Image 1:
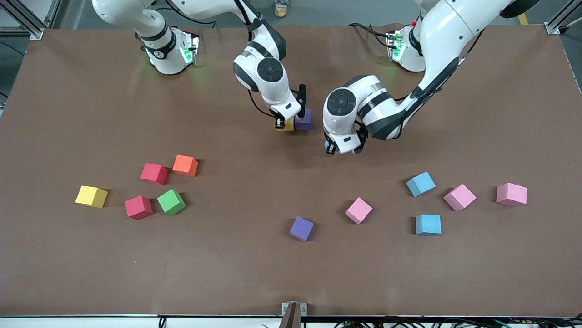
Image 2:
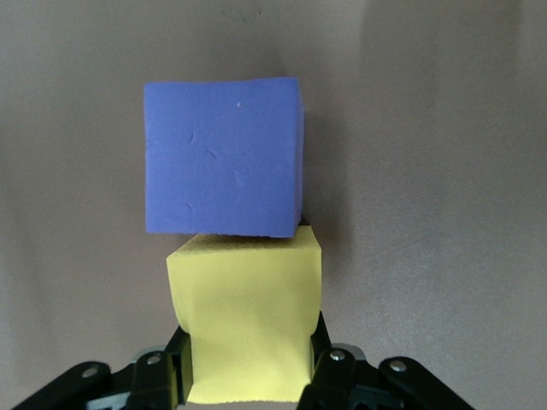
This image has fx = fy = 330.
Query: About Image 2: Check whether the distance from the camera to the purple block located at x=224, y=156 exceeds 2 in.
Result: Yes
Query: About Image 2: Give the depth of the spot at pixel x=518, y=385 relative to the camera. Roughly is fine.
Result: 7 in
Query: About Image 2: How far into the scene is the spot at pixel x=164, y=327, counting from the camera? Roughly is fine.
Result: 8 in
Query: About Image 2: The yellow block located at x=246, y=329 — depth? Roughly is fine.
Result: 5 in
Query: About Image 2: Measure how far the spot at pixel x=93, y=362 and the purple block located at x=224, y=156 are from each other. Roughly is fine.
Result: 3 in
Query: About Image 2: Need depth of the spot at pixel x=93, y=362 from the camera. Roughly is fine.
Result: 4 in
